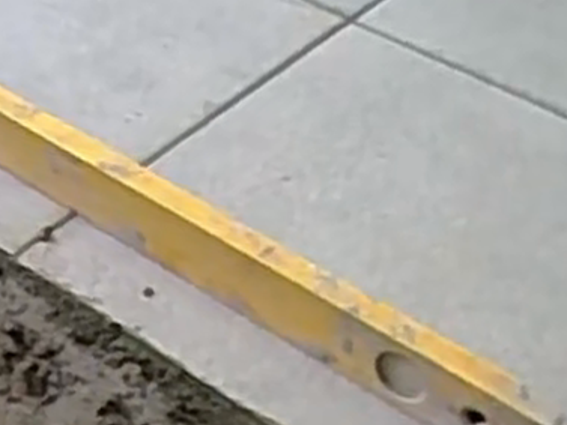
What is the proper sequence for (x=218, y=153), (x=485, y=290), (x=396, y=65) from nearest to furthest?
(x=485, y=290), (x=218, y=153), (x=396, y=65)

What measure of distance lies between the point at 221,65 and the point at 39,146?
0.736 ft

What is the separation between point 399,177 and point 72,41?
0.29 metres

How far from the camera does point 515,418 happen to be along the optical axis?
0.67 m

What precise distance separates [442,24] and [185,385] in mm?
467

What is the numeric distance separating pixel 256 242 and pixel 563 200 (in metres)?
0.26

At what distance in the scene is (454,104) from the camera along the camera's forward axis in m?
0.96

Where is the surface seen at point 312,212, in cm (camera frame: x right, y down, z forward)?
(1.9, 0.0, 83.6)

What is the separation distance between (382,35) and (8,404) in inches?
19.76

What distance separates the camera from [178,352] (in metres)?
0.72

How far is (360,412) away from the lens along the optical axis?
0.70m

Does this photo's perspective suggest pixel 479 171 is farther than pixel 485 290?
Yes

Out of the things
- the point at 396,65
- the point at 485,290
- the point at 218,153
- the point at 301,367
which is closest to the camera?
the point at 301,367

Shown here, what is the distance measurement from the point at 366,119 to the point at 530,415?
1.053ft

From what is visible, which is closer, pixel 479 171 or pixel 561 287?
pixel 561 287

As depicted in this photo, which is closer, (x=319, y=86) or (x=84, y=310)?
(x=84, y=310)

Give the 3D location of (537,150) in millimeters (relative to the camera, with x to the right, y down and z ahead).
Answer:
(188, -46, 922)

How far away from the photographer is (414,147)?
909 millimetres

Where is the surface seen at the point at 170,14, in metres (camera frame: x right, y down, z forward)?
(-0.094, -0.165, 0.991)

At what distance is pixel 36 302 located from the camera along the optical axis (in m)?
0.76

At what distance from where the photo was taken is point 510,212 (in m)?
0.86

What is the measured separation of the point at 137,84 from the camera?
3.035 feet

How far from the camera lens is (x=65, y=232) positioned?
78.6 centimetres
